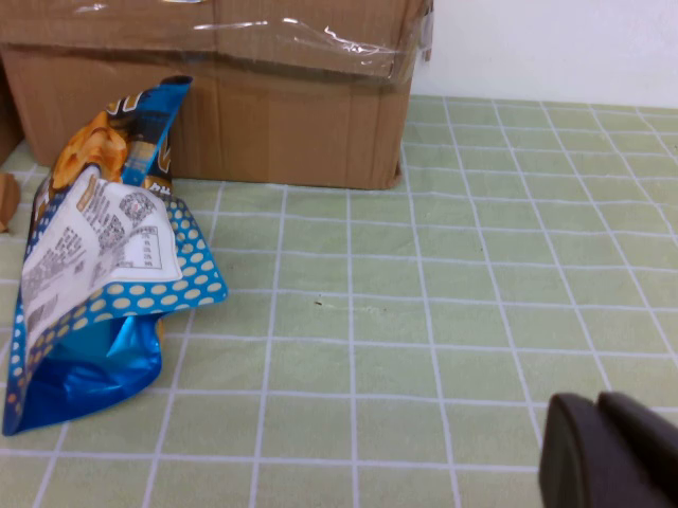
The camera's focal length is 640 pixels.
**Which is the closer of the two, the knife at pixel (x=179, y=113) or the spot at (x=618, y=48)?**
Not in view.

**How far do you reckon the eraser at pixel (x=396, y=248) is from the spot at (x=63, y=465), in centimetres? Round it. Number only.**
Eraser not visible.

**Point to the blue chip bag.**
(x=94, y=275)

